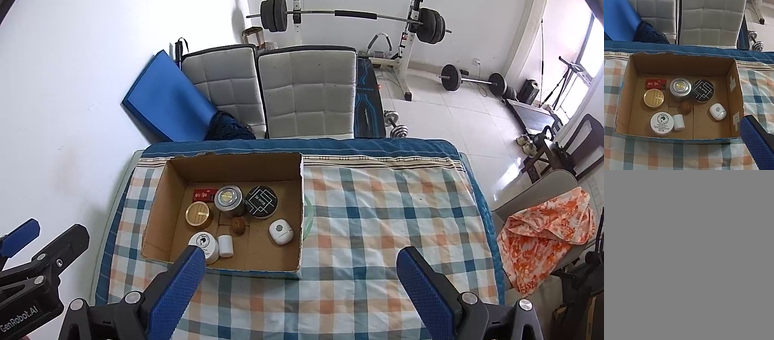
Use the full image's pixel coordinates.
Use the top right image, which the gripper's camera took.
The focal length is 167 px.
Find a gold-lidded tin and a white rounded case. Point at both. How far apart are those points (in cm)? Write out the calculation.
Gold-lidded tin: pixel (654, 97), depth ≈ 51.3 cm
White rounded case: pixel (718, 111), depth ≈ 49.1 cm
Difference in the image plane ≈ 20.3 cm
Depth difference = 51.3 − 49.1 = 2.2 cm
Total distance = √(difference in the image plane² + depth difference²) = √(20.3² + 2.2²) = 20.4 cm
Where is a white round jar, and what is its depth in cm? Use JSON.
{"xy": [661, 123], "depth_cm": 45.7}
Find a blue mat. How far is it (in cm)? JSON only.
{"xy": [609, 10], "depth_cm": 80.2}
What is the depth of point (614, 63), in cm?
61.9
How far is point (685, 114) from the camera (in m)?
0.516
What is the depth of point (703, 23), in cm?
98.2
